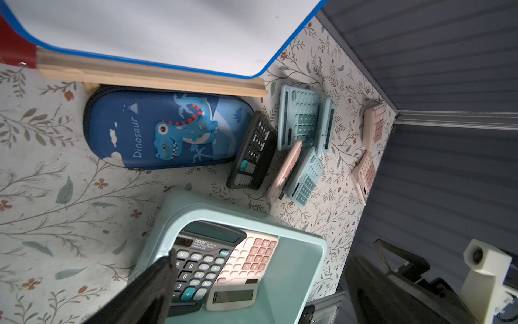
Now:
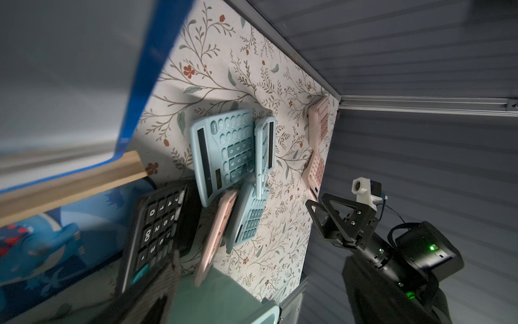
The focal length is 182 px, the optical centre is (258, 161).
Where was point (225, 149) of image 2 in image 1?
[297, 115]
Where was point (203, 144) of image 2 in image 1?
[286, 103]
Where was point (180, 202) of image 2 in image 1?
[265, 138]
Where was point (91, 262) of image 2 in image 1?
[215, 153]
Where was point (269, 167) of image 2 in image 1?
[325, 148]
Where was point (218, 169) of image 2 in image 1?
[290, 128]
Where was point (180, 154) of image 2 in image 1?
[267, 111]
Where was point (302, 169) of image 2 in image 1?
[353, 166]
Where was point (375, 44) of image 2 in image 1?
[436, 50]
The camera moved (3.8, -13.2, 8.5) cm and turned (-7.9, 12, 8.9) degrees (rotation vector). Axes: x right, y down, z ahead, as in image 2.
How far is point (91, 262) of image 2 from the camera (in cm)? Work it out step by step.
Same point in image 1: (215, 153)
Lens distortion: small, but non-square pixels can throw off triangulation
Depth: about 18.6 cm
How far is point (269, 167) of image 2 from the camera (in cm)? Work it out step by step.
Same point in image 1: (325, 148)
Lens distortion: small
Corrected for the turn = (325, 148) rotated by (7.9, -12, -8.9) degrees = (281, 117)
Disparity in y = 117 - 167 = -50 px
Pixels from centre = 117 - 161 = -44 px
Depth = (focal length * move down - pixels from centre * move ahead) / disparity = (182 * (-13.2) - (-44) * 8.5) / (-50) = (-2402.4 - (-374)) / (-50) = -2028.4 / (-50) = 40.6 cm
